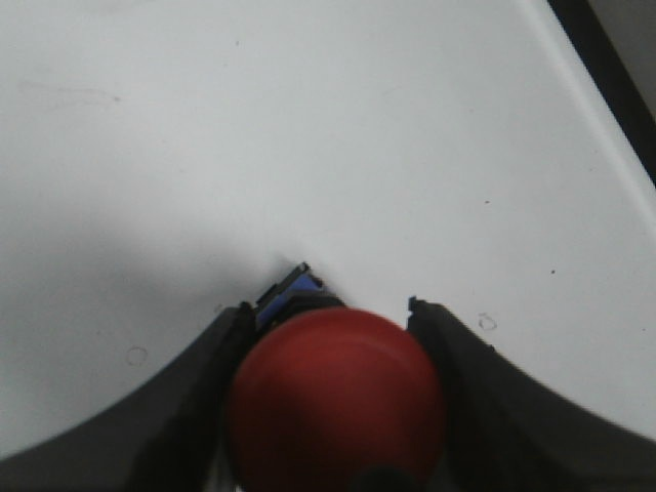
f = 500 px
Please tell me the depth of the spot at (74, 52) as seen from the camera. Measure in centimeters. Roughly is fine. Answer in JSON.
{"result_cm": 14}
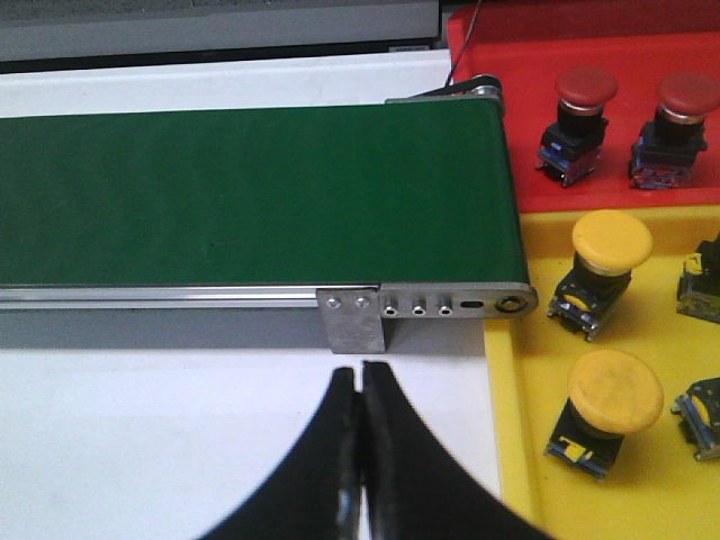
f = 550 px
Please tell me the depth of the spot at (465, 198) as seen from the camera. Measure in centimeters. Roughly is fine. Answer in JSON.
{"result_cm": 32}
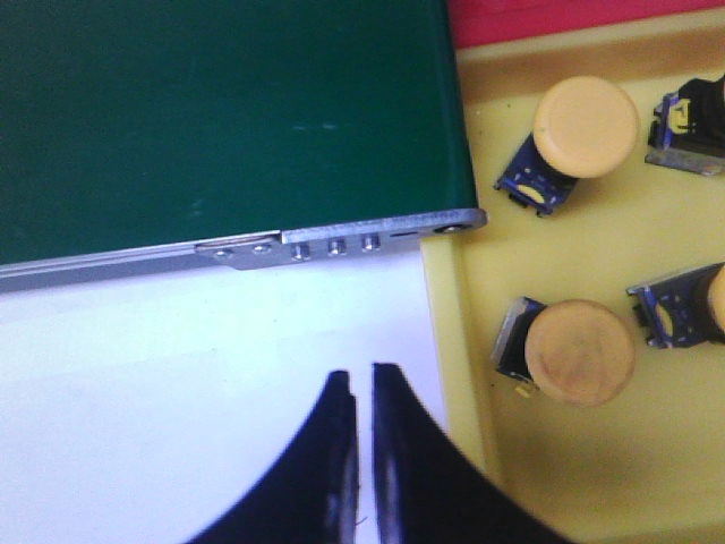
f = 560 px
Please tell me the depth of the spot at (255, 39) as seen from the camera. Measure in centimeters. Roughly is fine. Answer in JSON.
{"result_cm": 22}
